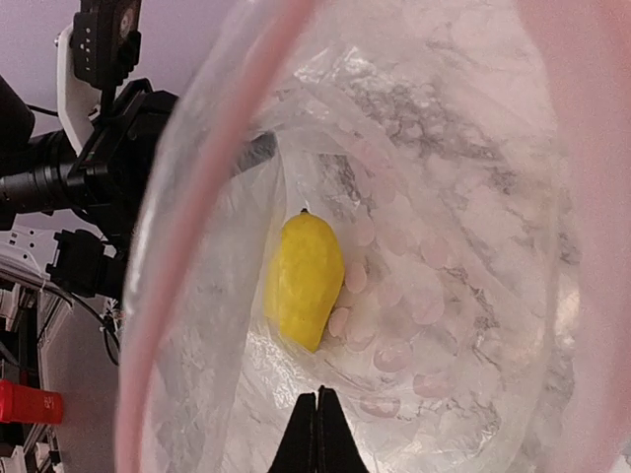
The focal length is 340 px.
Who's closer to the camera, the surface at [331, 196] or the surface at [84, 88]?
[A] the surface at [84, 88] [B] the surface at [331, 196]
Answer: A
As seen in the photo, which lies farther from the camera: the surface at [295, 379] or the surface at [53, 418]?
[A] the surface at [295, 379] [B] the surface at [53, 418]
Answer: B
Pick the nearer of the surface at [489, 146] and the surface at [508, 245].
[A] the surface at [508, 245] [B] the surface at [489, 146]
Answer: A
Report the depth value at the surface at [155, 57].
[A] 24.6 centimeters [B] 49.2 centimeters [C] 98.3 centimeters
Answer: B
